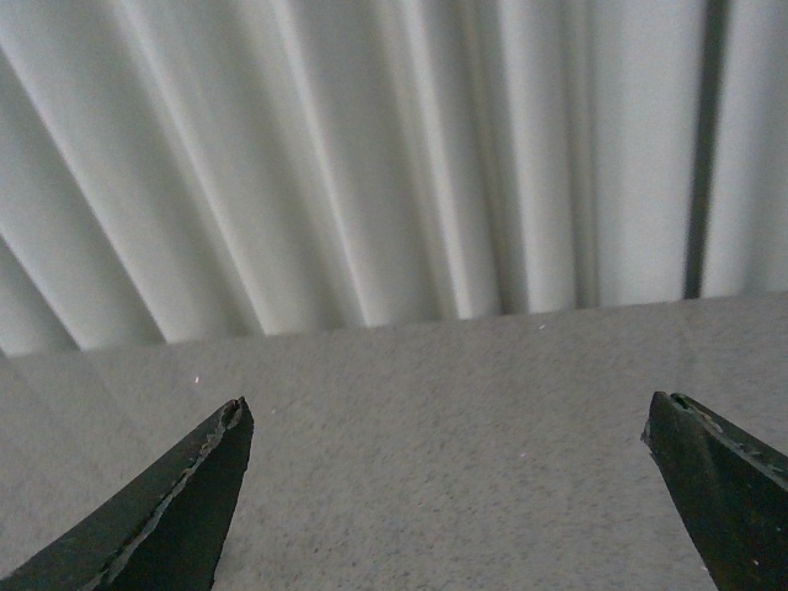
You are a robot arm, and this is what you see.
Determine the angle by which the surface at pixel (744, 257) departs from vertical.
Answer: 2°
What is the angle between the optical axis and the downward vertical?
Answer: 62°
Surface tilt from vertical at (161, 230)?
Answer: 4°
